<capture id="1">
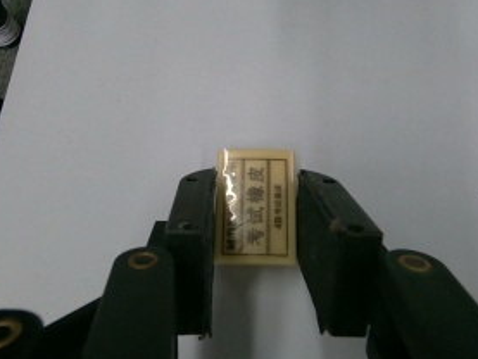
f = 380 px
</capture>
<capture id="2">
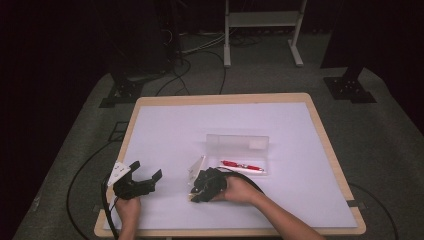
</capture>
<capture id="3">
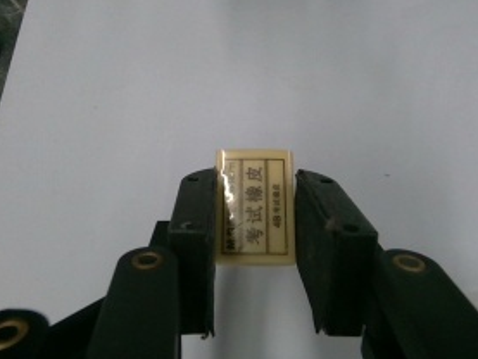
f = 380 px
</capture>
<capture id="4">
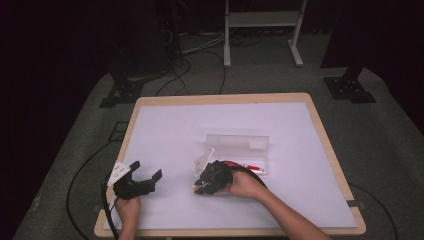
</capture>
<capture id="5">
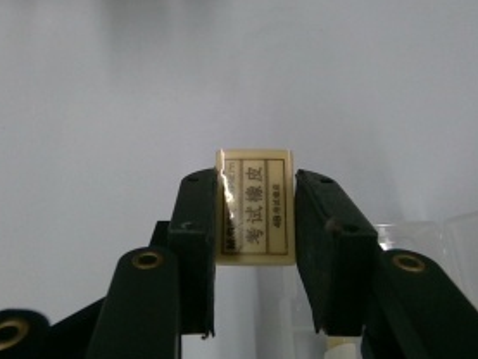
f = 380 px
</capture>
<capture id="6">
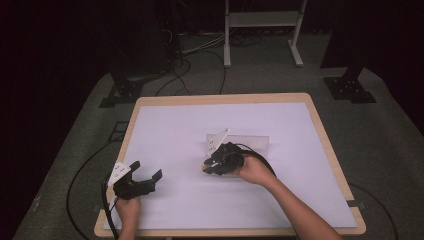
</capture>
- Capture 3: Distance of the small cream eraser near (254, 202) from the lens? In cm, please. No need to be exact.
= 10
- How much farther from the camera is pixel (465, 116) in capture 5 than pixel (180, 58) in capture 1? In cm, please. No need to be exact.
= 9
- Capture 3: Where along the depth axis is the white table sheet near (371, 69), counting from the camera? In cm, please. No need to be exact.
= 16
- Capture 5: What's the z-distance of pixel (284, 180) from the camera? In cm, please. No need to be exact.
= 10
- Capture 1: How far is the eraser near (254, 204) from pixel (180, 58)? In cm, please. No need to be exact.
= 7
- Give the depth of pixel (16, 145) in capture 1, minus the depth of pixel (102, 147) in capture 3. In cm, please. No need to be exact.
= -2
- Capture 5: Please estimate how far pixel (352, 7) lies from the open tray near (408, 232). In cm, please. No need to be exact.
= 15
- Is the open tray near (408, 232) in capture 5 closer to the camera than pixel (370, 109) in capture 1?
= no
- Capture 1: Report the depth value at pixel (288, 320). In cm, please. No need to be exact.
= 11
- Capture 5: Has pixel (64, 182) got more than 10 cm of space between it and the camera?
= yes
